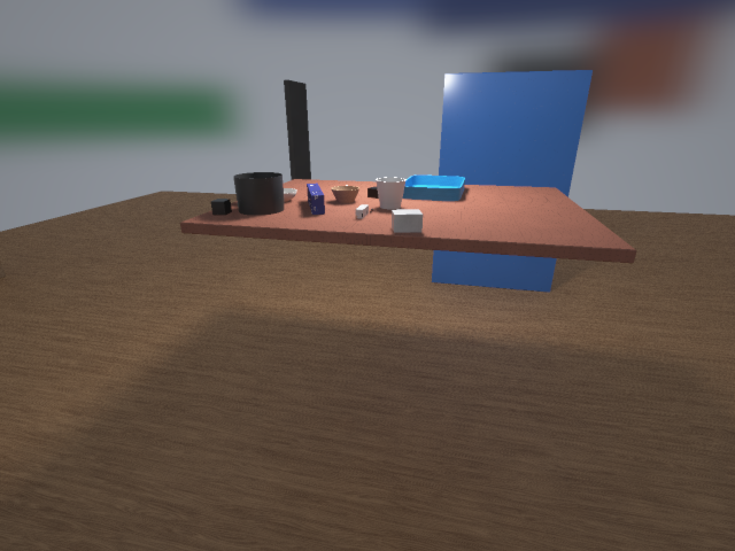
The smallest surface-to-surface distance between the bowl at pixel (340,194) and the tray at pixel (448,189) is 15 centimeters.
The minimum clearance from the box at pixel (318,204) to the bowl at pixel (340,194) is 4 centimeters.
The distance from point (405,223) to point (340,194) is 37 centimeters.
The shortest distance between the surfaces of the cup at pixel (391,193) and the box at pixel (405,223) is 19 centimeters.
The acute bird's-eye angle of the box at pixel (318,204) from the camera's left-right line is 78 deg.
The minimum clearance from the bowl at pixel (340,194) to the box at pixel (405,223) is 29 centimeters.
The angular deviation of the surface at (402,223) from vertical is 0 deg.
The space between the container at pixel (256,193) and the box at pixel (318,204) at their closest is 7 centimeters.
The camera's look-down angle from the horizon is 22 deg.
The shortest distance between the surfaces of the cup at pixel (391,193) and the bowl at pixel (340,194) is 8 centimeters.
